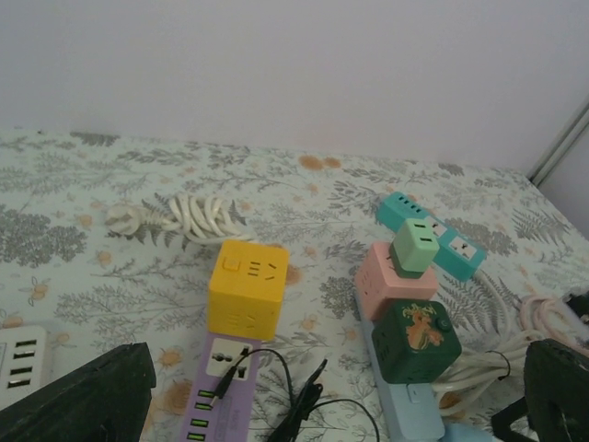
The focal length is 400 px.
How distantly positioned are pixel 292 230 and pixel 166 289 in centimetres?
17.5

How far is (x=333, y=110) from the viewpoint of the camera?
2.053 feet

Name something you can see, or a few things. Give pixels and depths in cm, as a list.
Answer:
- yellow cube (248, 285): 32.4 cm
- purple strip (222, 378): 32.6 cm

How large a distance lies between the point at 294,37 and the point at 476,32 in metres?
0.283

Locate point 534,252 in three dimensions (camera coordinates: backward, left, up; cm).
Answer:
(-61.6, -39.1, -5.2)

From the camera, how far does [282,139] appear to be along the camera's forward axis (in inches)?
25.32

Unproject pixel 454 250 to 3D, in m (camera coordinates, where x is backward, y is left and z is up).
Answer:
(-0.518, -0.215, -0.040)

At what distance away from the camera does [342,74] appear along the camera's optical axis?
1.912ft

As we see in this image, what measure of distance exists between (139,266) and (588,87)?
0.827 meters

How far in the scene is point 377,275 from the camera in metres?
0.388

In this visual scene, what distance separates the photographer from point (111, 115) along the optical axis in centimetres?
55.4

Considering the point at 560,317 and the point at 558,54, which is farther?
the point at 558,54

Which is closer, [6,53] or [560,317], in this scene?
[6,53]

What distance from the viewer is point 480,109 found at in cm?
68.7

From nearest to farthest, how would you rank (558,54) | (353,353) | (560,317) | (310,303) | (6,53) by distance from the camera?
(353,353) < (310,303) < (6,53) < (560,317) < (558,54)

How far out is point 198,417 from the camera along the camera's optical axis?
0.300m

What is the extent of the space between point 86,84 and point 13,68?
0.243 ft

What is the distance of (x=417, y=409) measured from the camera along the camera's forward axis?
345 mm
